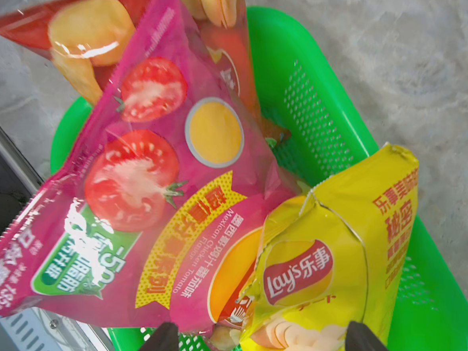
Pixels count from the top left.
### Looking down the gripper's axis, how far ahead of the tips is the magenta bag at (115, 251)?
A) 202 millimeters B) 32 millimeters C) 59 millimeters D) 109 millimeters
C)

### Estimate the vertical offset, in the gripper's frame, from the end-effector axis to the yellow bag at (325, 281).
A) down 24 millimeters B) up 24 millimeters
A)

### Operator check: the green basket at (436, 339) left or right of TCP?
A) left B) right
B)

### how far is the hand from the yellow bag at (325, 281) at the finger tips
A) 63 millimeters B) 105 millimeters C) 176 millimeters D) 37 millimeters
A)

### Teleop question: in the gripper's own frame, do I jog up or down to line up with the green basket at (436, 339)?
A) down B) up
A)

